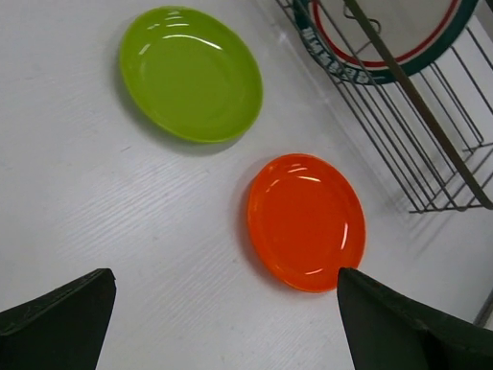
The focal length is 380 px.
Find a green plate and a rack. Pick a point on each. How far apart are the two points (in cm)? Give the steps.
Green plate: pixel (191, 74), depth ≈ 38.4 cm
Rack: pixel (432, 119), depth ≈ 37.5 cm
Gap across the image ≈ 24.8 cm
Depth gap = 38.4 − 37.5 = 0.9 cm
Total distance = √(gap across the image² + depth gap²) = √(24.8² + 0.9²) = 24.8 cm
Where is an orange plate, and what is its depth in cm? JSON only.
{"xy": [306, 220], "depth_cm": 40.8}
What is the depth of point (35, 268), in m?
0.294
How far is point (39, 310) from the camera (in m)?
0.099
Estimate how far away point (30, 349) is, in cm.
9.1
